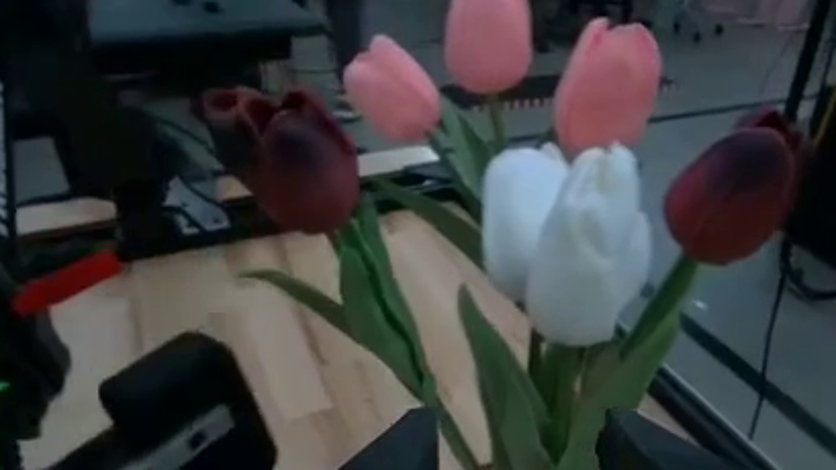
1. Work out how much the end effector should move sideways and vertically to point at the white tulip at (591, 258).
2.0 cm to the right, then 1.4 cm up.
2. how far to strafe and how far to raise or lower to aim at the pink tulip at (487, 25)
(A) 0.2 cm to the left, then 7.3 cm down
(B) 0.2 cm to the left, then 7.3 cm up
(B)
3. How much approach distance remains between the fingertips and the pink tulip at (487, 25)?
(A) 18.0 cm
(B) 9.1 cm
(A)
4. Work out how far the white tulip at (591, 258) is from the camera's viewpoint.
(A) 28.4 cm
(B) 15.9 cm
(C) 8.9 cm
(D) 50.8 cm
(B)
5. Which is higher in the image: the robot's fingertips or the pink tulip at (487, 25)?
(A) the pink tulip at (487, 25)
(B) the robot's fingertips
(A)
